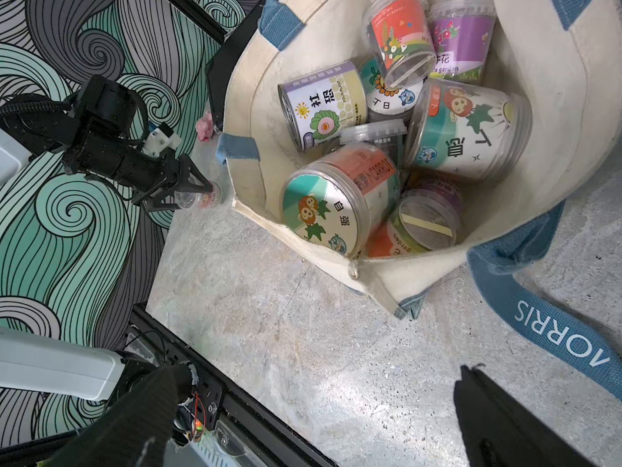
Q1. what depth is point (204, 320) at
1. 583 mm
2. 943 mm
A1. 1.

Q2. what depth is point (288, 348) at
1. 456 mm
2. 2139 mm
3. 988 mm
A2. 1.

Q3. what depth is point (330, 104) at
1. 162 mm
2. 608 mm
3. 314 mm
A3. 3.

